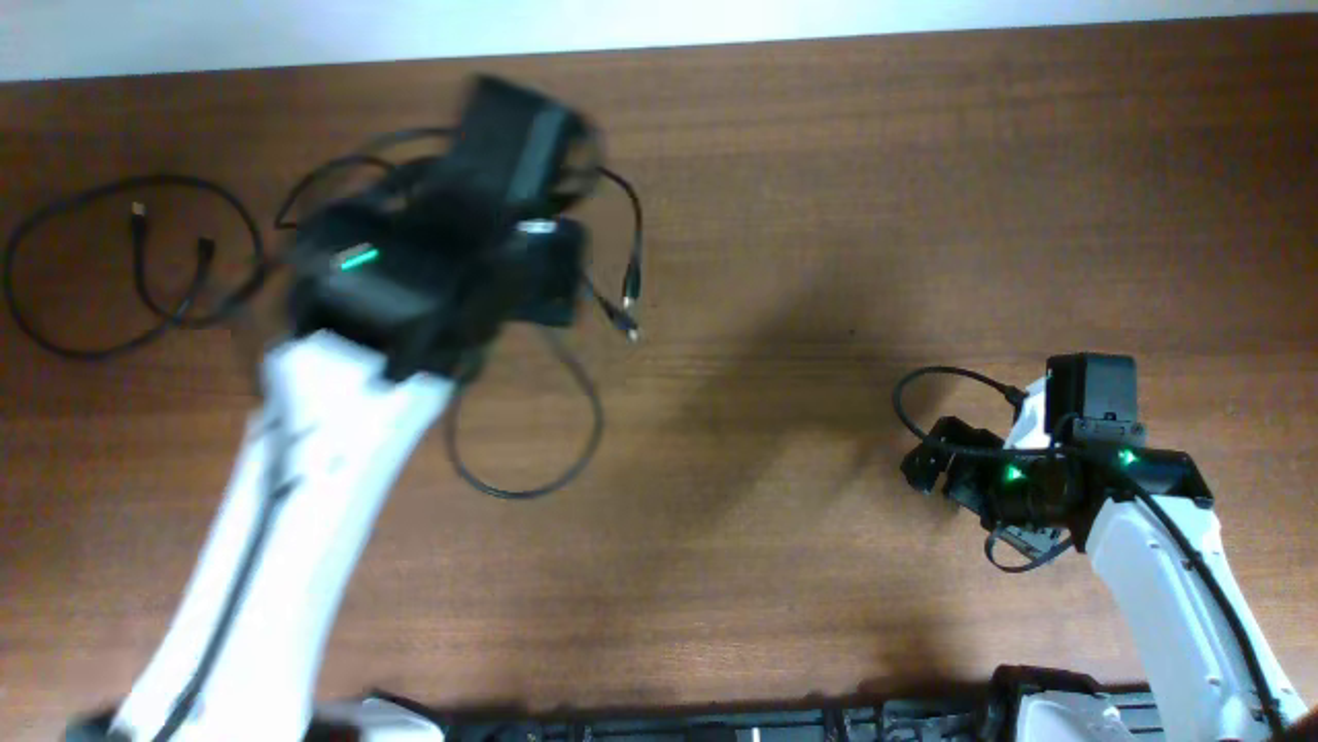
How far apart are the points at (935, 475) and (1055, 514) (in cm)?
11.6
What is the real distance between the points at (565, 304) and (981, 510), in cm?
39.6
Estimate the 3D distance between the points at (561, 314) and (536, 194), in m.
0.121
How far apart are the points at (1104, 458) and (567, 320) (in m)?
0.351
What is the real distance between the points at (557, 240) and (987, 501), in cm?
41.8
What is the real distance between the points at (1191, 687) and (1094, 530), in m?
0.131
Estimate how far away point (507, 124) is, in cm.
43.7
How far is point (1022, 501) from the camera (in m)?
0.713
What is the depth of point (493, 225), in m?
0.444
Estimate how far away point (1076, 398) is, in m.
0.675
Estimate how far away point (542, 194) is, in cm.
47.4
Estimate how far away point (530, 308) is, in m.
0.578
